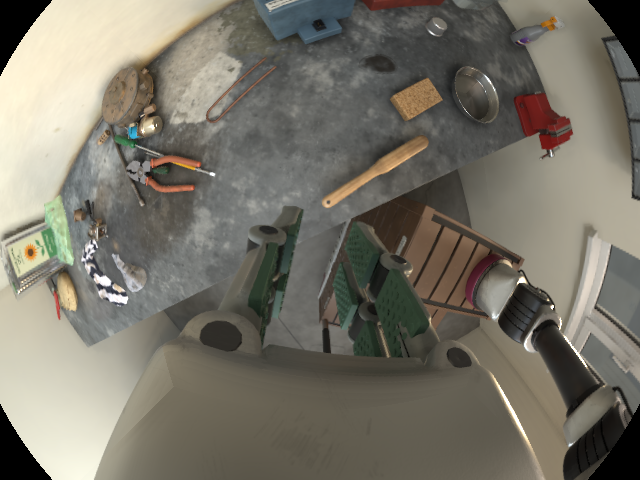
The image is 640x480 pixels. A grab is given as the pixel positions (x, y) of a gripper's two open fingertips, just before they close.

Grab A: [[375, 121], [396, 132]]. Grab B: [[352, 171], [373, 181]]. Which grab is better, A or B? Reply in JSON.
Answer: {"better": "B", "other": "misses"}

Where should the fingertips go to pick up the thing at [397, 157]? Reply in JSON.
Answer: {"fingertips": [[369, 159], [381, 179]]}

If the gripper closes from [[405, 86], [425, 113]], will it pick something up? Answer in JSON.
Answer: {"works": true}

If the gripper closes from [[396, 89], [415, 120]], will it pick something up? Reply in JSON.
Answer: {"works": true}

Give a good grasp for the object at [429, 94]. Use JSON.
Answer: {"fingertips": [[404, 85], [425, 115]]}

